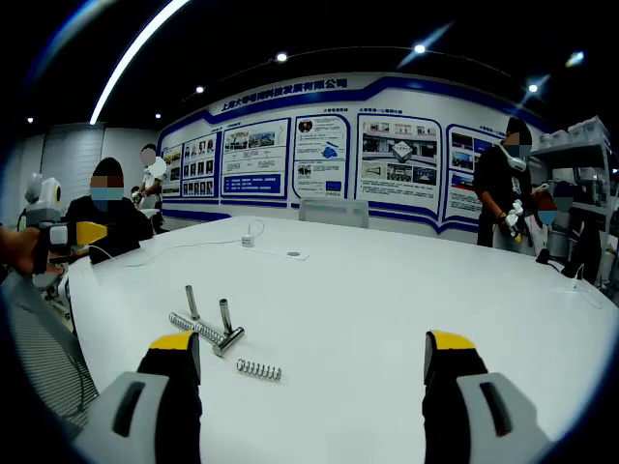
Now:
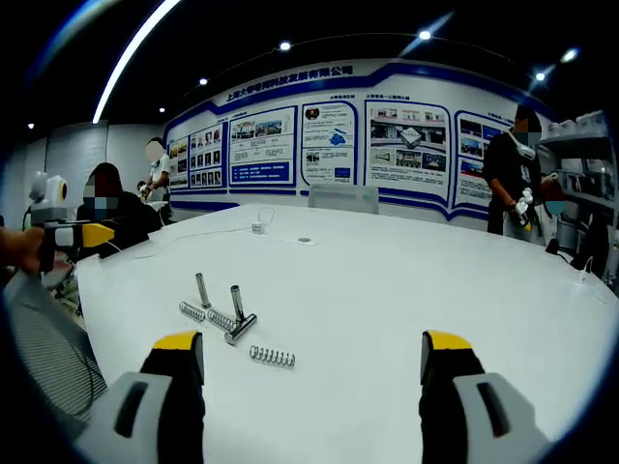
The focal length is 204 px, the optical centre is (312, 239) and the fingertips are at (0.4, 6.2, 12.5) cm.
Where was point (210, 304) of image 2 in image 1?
[199, 317]
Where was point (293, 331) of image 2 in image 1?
[280, 344]
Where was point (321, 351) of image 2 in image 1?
[308, 364]
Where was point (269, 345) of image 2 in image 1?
[255, 359]
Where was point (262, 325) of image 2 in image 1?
[249, 338]
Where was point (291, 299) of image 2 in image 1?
[279, 313]
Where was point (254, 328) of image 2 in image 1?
[242, 341]
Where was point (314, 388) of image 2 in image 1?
[301, 399]
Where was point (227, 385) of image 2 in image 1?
[218, 394]
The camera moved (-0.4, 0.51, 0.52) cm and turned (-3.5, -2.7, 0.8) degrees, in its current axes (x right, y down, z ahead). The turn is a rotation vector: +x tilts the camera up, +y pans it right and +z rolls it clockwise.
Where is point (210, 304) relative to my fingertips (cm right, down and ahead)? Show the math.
Match in image 1: (199, 317)
Lens distortion: too large to triangulate
Depth: about 29.1 cm
Right of the camera: about -16.7 cm
Down from the camera: about 10.6 cm
Offset = (right, down, depth) - fingertips = (-16.7, 10.6, 29.1) - (0.4, 6.2, 12.5) = (-17.1, 4.4, 16.6) cm
If I closed now, would that point be between the fingertips? no
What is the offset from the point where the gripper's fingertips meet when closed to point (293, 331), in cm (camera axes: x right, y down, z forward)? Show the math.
Match in image 1: (280, 344)
Lens distortion: small
Without the rotation = (280, 344) rotated by (3.5, 2.7, -0.8) degrees = (292, 328)
Shift in y = 328 - 331 = -3 px, too small to triangulate
Depth: about 25.4 cm
Right of the camera: about -2.6 cm
Down from the camera: about 12.3 cm
Offset = (right, down, depth) - fingertips = (-2.6, 12.3, 25.4) - (0.4, 6.2, 12.5) = (-3.0, 6.1, 12.9) cm
If I closed now, would that point be between the fingertips? no
